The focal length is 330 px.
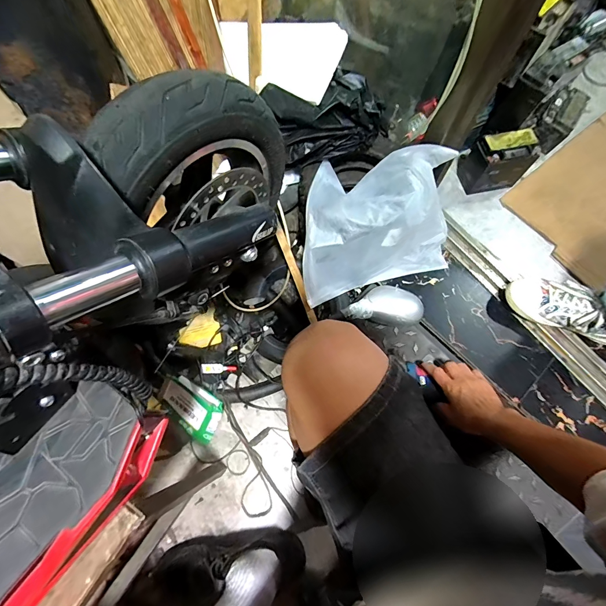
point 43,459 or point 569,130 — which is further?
point 569,130

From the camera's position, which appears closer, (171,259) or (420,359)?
(171,259)

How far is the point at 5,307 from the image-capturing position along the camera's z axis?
0.159 meters

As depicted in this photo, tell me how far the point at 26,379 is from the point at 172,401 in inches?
22.07

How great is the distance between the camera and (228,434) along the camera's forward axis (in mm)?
766

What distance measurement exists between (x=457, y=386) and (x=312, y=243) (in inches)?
15.38

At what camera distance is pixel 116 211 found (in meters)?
0.221

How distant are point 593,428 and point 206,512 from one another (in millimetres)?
839

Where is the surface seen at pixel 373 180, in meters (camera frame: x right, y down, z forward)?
(0.153, -0.268, 0.730)

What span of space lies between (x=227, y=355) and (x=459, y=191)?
741 mm

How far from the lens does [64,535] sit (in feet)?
1.028

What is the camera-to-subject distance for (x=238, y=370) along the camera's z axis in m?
0.792

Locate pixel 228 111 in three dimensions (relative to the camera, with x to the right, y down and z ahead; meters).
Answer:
(-0.059, -0.152, 0.264)

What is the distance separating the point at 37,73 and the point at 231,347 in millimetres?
626

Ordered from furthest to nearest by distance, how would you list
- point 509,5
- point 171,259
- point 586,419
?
point 586,419 > point 509,5 > point 171,259

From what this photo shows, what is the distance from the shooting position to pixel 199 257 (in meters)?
0.255

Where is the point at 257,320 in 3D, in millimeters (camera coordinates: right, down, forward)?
(-105, 41, 769)

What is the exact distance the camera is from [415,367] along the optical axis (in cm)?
73.2

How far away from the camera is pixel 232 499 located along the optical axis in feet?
2.364

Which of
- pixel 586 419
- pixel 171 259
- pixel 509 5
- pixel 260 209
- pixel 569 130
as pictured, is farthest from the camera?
pixel 569 130

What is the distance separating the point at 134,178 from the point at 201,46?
64.3 centimetres

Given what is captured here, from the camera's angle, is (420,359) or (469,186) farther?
(469,186)

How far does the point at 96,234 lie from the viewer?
231 millimetres
